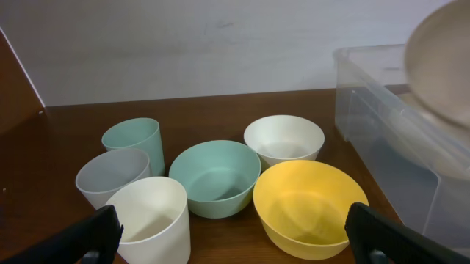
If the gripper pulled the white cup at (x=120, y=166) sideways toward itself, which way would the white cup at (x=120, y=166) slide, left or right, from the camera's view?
right
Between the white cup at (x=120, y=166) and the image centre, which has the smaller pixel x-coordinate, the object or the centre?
the object
